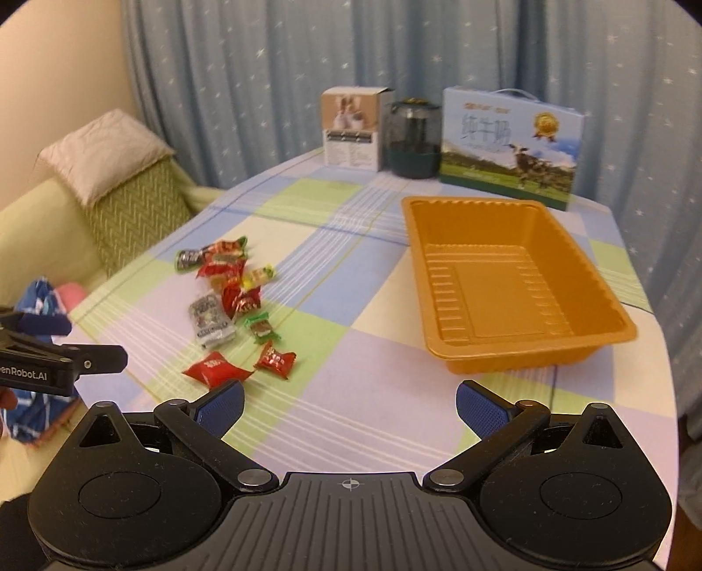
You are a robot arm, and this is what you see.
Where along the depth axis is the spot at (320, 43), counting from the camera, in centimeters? ~72.2cm
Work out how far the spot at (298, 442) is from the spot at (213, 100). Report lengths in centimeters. ~126.9cm
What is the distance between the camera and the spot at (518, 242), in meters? ~0.435m
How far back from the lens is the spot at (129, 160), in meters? ~0.911m
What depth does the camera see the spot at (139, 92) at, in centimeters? ~106.8cm
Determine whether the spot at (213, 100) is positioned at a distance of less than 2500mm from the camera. Yes
